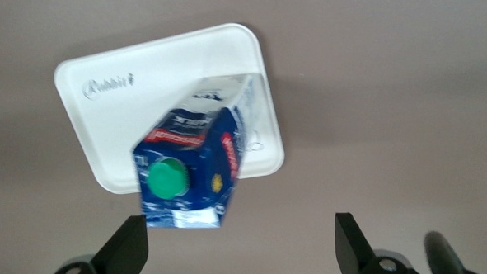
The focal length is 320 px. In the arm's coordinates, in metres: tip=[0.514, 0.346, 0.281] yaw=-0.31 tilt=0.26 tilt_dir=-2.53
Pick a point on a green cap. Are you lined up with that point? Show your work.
Green cap: at (169, 178)
Going straight down, the gripper lands at: (285, 80)
Offset right in the image ~ -0.074 m
Offset up in the image ~ -0.027 m
Image right, in the arm's axes = (cos(yaw), sin(yaw)) = (cos(-0.31), sin(-0.31)) = (0.952, -0.305)
Image up, in the arm's axes = (-sin(yaw), cos(yaw)) = (0.305, 0.952)
Move = offset right * image right + offset up * image up = -0.074 * (0.952, -0.305) + (-0.027) * (0.305, 0.952) = (-0.079, -0.003) m
Goal = tip + move = (0.514, 0.346) + (-0.079, -0.003) = (0.435, 0.343) m
Distance to move = sqrt((-0.079)**2 + (-0.003)**2) = 0.079 m
Lined up (within 0.02 m)? 0.079 >= 0.02, so no
